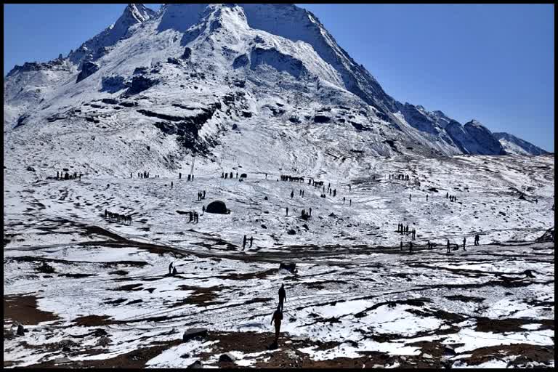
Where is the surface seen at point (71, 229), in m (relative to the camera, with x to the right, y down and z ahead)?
(-27.96, 5.83, 61.38)

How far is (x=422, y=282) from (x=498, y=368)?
20.9 m

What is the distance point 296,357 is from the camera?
2042 centimetres

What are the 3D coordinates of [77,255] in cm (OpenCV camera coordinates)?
(-2157, 742, 4872)

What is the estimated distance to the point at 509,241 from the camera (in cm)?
7062

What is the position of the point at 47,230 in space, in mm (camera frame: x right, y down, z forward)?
(-29999, 5793, 59031)

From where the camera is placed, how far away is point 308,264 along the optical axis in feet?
156

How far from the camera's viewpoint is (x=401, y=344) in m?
22.4

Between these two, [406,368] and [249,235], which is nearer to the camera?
[406,368]

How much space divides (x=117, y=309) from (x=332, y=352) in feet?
55.3

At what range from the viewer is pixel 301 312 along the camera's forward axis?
91.4ft

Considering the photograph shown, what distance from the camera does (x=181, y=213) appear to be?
7906 centimetres

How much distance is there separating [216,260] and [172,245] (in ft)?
42.3

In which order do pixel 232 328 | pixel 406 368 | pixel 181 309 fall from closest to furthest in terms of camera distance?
pixel 406 368
pixel 232 328
pixel 181 309

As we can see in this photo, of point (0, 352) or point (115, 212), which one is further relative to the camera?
point (115, 212)

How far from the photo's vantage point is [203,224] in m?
73.9

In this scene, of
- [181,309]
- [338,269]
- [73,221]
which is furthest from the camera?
[73,221]

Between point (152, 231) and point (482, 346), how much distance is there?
53.6 metres

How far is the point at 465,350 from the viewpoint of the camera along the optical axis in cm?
2108

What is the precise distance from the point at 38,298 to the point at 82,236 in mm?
24194

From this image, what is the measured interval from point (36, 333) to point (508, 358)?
2383 centimetres

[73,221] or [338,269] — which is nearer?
[338,269]

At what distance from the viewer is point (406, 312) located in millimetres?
28031
